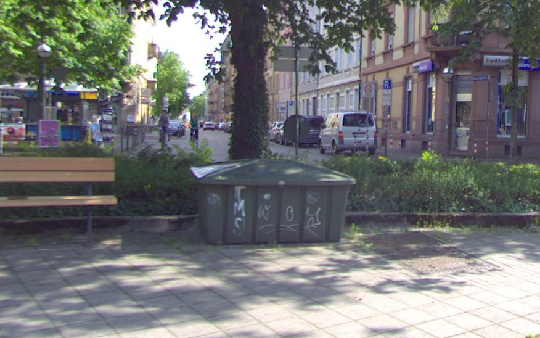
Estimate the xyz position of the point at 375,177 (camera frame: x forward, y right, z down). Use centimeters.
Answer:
(883, 155, 13)

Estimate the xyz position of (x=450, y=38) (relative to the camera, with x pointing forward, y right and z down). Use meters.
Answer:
(21.11, 6.48, -4.52)

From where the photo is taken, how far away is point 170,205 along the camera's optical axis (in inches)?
310

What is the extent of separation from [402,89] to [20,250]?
1090 inches

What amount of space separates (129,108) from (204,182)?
167ft

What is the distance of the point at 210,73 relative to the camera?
1136cm

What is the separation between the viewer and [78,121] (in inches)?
1156

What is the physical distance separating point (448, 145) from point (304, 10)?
47.7 ft

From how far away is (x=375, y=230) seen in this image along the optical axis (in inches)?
299

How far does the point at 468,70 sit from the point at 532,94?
297cm

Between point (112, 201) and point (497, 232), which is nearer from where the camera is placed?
point (112, 201)

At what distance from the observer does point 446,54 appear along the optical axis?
26.1 metres

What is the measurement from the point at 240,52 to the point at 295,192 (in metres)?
4.78

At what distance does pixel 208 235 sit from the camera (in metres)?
6.68

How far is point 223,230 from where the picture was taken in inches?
263

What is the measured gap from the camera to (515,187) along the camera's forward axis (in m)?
8.54

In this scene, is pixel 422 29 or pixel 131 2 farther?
pixel 422 29

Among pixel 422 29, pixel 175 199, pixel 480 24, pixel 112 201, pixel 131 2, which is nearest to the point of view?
pixel 112 201

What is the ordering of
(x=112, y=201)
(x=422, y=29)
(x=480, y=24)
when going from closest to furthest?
(x=112, y=201) → (x=480, y=24) → (x=422, y=29)

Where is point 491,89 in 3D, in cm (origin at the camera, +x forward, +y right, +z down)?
(2492, 944, -327)

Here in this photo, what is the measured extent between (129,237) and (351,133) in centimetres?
2018

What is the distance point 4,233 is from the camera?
23.1 ft

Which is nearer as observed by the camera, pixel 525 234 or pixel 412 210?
pixel 525 234
